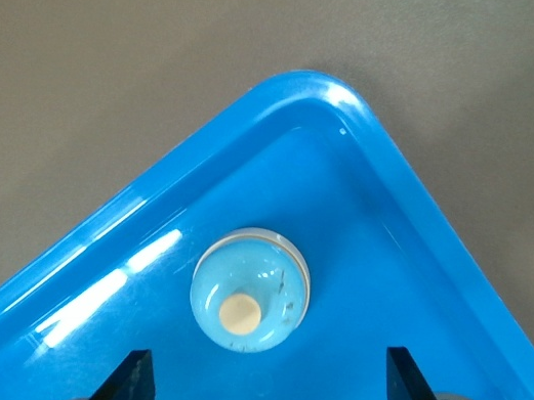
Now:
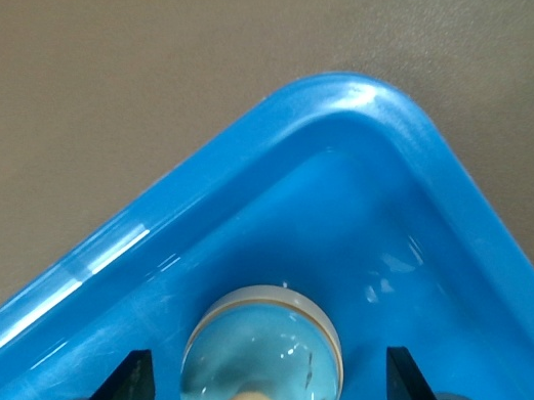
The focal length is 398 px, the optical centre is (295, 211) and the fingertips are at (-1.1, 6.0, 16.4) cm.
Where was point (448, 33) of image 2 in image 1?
[390, 39]
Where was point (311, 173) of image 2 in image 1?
[284, 146]
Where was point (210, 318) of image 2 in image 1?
[213, 249]
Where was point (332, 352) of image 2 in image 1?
[300, 273]
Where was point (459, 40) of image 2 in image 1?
[399, 44]
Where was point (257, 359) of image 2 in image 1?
[246, 274]
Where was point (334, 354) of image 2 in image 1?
[302, 275]
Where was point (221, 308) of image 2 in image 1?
[221, 242]
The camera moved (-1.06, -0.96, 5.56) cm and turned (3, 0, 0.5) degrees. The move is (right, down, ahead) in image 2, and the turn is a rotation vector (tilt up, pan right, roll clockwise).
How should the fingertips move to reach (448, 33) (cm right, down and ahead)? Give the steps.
In image 1: (390, 39)
Lens distortion: small
Corrected for the turn = (390, 39) rotated by (-3, 0, -0.5) degrees = (387, 62)
Parallax in x = 387 - 448 = -61 px
Pixels from centre = 387 - 295 = 92 px
Depth = (focal length · move right - pixels from centre · move ahead) / parallax = (398 · (-1.06) - 92 · 5.56) / (-61) = (-421.88 - 511.52) / (-61) = -933.4 / (-61) = 15.3 cm
Right of the camera = (x - centre x) · depth / focal length = (448 - 295) · 15.3 / 398 = 5.9 cm
Down from the camera = (y - centre y) · depth / focal length = (33 - 211) · 15.3 / 398 = -6.8 cm
From the fingertips = (right, down, depth) - fingertips = (5.9, -6.8, 15.3) - (-1.1, 6.0, 16.4) = (7.0, -12.8, -1.1) cm
Would closing now pinch that exact spot? no
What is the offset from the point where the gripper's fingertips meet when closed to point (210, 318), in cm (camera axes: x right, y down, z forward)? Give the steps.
In image 1: (213, 249)
Lens distortion: small
Corrected for the turn = (213, 249) rotated by (-3, 0, -0.5) degrees = (213, 271)
Parallax in y = 271 - 318 = -47 px
Pixels from centre = 271 - 211 = 60 px
Depth = (focal length · move down - pixels from centre · move ahead) / parallax = (398 · (-0.96) - 60 · 5.56) / (-47) = (-382.08 - 333.6) / (-47) = -715.68 / (-47) = 15.2 cm
Right of the camera = (x - centre x) · depth / focal length = (210 - 295) · 15.2 / 398 = -3.2 cm
Down from the camera = (y - centre y) · depth / focal length = (318 - 211) · 15.2 / 398 = 4.1 cm
From the fingertips = (right, down, depth) - fingertips = (-3.2, 4.1, 15.2) - (-1.1, 6.0, 16.4) = (-2.1, -1.9, -1.2) cm
Would closing now pinch that exact spot? no
